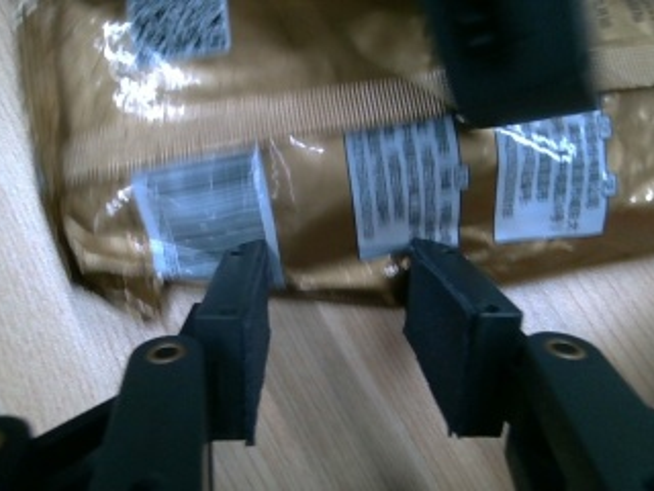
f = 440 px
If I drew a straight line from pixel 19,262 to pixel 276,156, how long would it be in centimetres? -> 7.3
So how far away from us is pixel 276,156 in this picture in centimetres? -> 10.2
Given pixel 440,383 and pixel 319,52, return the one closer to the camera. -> pixel 440,383
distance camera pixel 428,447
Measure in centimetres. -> 10.5
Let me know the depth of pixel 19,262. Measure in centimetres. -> 11.0
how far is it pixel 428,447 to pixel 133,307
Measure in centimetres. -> 7.9
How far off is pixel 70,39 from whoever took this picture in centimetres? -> 10.7
